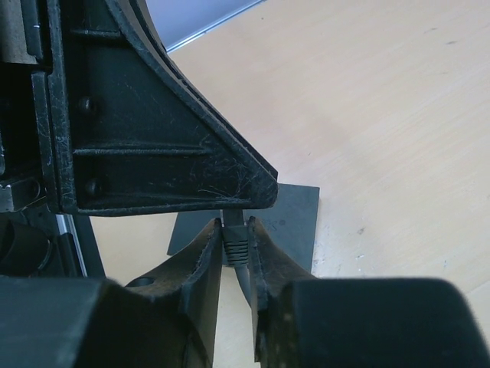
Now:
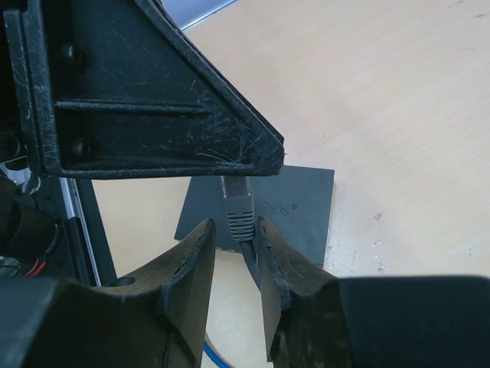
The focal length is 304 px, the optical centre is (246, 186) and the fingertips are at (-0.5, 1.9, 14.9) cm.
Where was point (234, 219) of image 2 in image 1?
[231, 246]
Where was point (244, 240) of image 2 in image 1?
[240, 266]
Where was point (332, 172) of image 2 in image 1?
[318, 189]
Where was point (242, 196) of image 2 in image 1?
[238, 226]
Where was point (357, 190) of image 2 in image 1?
[342, 206]
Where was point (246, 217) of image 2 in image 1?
[242, 245]
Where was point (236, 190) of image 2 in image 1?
[234, 221]
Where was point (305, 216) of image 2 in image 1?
[292, 231]
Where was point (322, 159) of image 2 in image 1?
[308, 176]
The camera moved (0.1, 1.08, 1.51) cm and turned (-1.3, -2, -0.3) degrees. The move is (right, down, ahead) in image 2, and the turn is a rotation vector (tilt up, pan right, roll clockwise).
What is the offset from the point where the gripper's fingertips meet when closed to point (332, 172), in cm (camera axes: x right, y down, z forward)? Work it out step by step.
Match in image 1: (318, 189)
Lens distortion: small
Without the rotation = (318, 189) rotated by (1.3, 2, 0.3) degrees = (329, 183)
Disparity in y = 183 - 172 = 11 px
Pixels from centre = 183 - 186 = -3 px
Depth = (focal length * move down - pixels from centre * move ahead) / disparity = (304 * 1.08 - (-3) * 1.51) / 11 = (328.32 - (-4.53)) / 11 = 332.85 / 11 = 30.3 cm
Right of the camera = (x - centre x) * depth / focal length = (332 - 246) * 30.3 / 304 = 8.6 cm
Down from the camera = (y - centre y) * depth / focal length = (172 - 186) * 30.3 / 304 = -1.4 cm
From the fingertips = (right, down, depth) - fingertips = (8.6, -1.4, 30.3) - (-0.5, 1.9, 14.9) = (9.1, -3.3, 15.4) cm
Would closing now pinch that exact spot? no
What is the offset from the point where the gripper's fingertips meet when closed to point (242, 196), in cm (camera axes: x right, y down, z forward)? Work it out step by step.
Match in image 1: (238, 226)
Lens distortion: small
Without the rotation = (238, 226) rotated by (1.3, 2, 0.3) degrees = (248, 219)
Disparity in y = 219 - 196 = 23 px
Pixels from centre = 219 - 186 = 33 px
Depth = (focal length * move down - pixels from centre * move ahead) / disparity = (304 * 1.08 - 33 * 1.51) / 23 = (328.32 - 49.83) / 23 = 278.49 / 23 = 12.1 cm
Right of the camera = (x - centre x) * depth / focal length = (242 - 246) * 12.1 / 304 = -0.2 cm
Down from the camera = (y - centre y) * depth / focal length = (196 - 186) * 12.1 / 304 = 0.4 cm
From the fingertips = (right, down, depth) - fingertips = (-0.2, 0.4, 12.1) - (-0.5, 1.9, 14.9) = (0.3, -1.5, -2.8) cm
Would closing now pinch that exact spot? no
